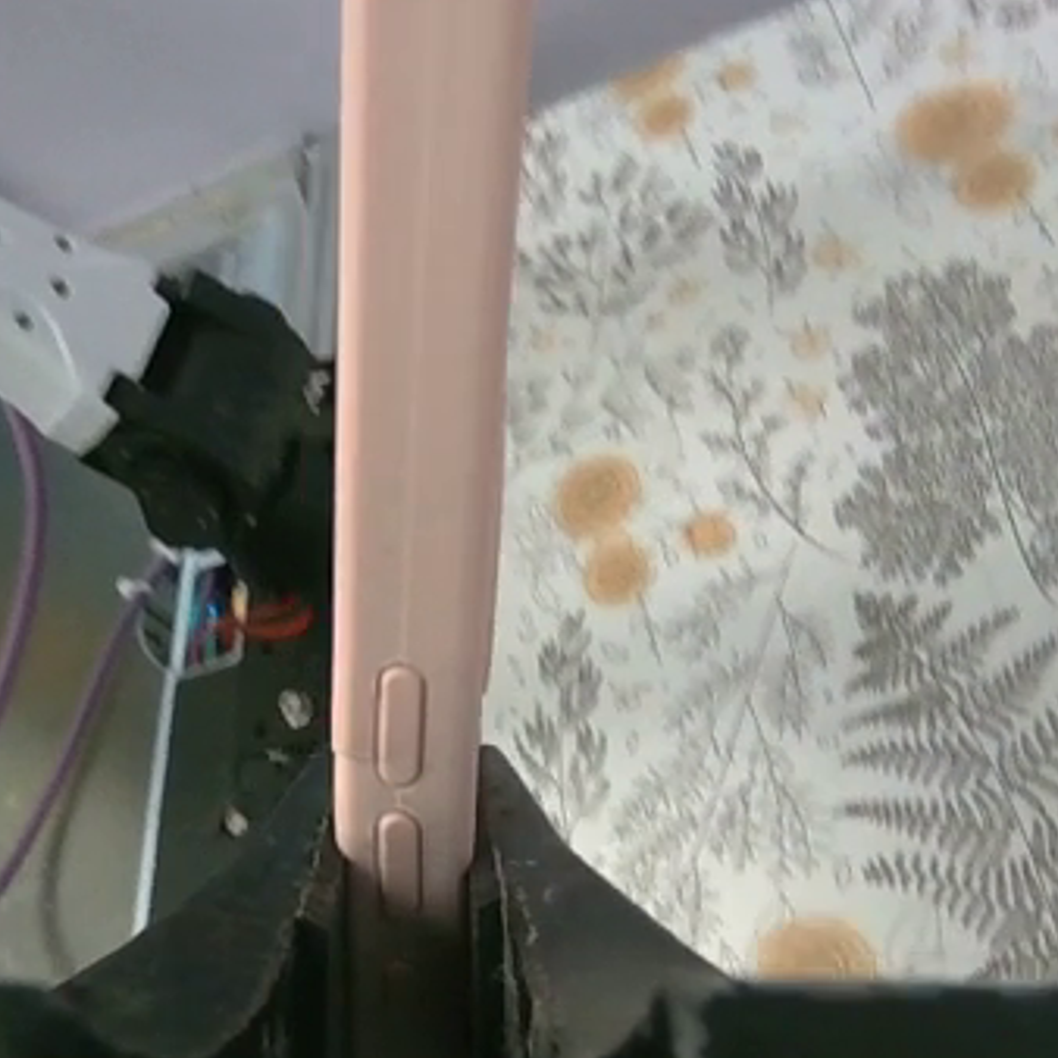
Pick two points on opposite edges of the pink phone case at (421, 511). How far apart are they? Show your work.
Physical size ≈ 1.2 cm
Endpoints: (335, 510), (497, 513)
Size in the image = √((497 − 335)² + (513 − 510)²) = 162 px
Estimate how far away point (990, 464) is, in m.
0.44
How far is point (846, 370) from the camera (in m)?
0.48
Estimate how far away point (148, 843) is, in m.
0.54
